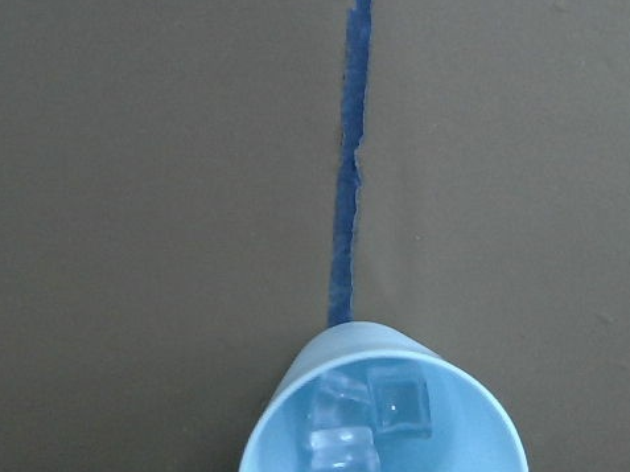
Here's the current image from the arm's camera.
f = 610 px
Input: If I'm looking through this camera, how far away is the surface at (21,361)? Report lengths in inches. No need to be exact.
Output: 10 inches
Input: If I'm looking through this camera, how far away is the surface at (412,15)? Report lengths in inches. No need to be exact.
Output: 9 inches
Input: If I'm looking through this camera, how far away is the surface at (36,340)? Report lengths in inches. No need to be exact.
Output: 10 inches
Input: If I'm looking through this camera, how far away is the surface at (227,91)? Report lengths in inches. No need to be exact.
Output: 9 inches
Input: If I'm looking through this camera, how far away is the surface at (440,218)? Report lengths in inches. No need to be exact.
Output: 9 inches
Input: If I'm looking through this camera, how far away is the surface at (573,40)? Report lengths in inches. No need to be exact.
Output: 9 inches
